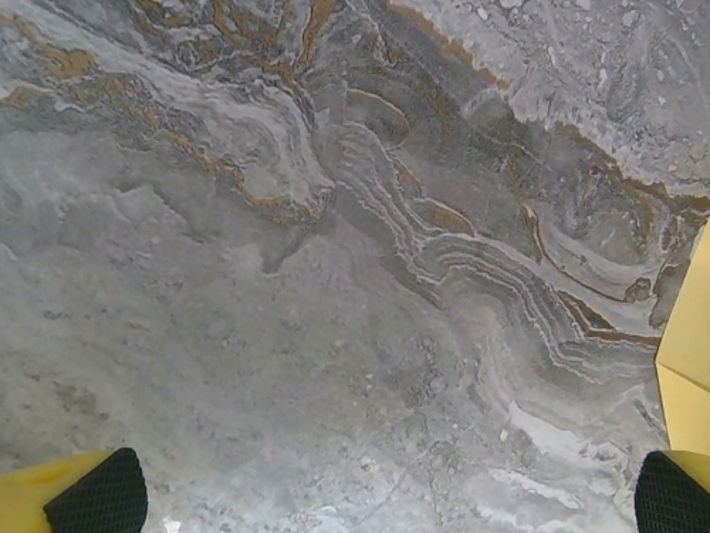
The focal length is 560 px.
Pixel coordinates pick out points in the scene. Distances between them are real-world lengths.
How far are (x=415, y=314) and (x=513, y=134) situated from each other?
0.05m

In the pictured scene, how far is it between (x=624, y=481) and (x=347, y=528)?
0.275ft

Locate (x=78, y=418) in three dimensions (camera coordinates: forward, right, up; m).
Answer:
(0.106, -0.052, -0.028)

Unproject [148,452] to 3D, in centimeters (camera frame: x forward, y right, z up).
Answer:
(11.0, -4.0, -3.7)

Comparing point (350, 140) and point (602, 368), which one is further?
point (602, 368)

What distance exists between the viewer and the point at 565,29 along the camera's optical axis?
13.9cm

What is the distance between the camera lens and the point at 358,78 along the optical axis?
0.12 metres

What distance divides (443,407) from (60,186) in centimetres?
9.4

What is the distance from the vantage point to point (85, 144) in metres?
0.10

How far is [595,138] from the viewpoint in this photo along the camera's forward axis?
144 millimetres

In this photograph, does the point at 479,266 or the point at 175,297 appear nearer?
the point at 175,297

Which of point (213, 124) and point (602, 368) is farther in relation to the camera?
point (602, 368)

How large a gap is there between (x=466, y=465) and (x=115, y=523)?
0.266ft

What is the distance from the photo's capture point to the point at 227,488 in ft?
0.38

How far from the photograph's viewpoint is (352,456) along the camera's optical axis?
12.5 cm

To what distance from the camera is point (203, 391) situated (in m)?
0.11

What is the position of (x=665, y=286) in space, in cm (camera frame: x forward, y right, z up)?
(15.6, 9.0, -0.6)

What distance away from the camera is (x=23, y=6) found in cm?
10.0

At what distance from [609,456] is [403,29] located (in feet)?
0.41

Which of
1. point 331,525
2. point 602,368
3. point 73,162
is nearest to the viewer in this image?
point 73,162

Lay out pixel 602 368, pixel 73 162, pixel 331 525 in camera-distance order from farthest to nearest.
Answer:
pixel 602 368, pixel 331 525, pixel 73 162

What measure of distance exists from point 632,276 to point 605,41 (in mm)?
64

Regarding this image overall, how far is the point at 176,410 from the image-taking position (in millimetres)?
112
